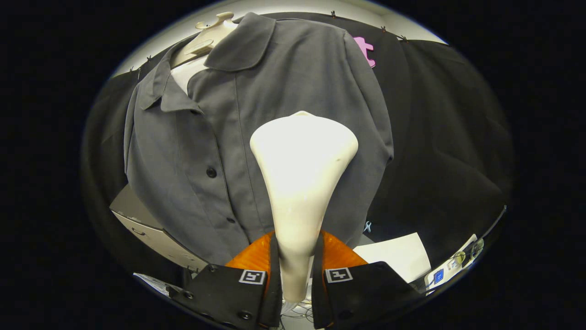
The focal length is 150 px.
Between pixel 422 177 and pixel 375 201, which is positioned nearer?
pixel 422 177

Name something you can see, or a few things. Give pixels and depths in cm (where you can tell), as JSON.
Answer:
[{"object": "grey button-front shirt", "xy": [238, 118], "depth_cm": 15.7}, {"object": "blue label", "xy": [439, 277]}, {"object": "cream-white garment steamer", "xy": [302, 155]}, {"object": "grey box-like stand", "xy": [146, 224]}]

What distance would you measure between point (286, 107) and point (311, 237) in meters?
0.154

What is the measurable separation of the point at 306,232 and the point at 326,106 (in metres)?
0.149

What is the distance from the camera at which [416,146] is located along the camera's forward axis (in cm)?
74.4

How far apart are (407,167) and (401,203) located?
358mm

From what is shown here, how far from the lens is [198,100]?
0.143 m

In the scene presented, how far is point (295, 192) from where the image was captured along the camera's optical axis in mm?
113

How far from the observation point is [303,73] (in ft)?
0.463

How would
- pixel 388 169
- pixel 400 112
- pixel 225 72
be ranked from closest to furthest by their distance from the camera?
pixel 225 72, pixel 400 112, pixel 388 169

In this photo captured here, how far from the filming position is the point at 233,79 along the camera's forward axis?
140 mm

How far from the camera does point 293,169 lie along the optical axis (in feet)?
0.384

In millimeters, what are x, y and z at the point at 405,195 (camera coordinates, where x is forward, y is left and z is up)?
(914, -858, -263)

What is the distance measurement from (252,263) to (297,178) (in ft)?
0.265

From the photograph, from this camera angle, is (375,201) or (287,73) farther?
(375,201)

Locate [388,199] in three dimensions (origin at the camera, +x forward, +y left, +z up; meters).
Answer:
(1.023, -0.760, -0.306)

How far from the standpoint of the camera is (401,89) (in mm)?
602

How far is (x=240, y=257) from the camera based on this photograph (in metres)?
0.080
